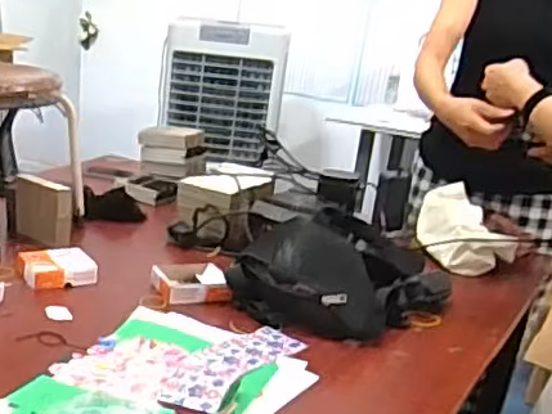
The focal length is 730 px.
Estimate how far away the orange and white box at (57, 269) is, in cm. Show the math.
Edge pixels: (20, 272), (98, 265)
Physical size: about 13.0 cm
Apparent size = sqrt((98 - 20)^2 + (272 - 265)^2) = 78 px
Depth = focal length * physical size / apparent size = 730 * 13.0 / 78 = 121.7 cm
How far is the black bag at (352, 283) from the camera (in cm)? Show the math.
Edge pixels: (236, 254), (447, 303)
Physical size: about 36.2 cm
Apparent size = sqrt((447 - 236)^2 + (303 - 254)^2) = 217 px
Depth = focal length * physical size / apparent size = 730 * 36.2 / 217 = 121.8 cm
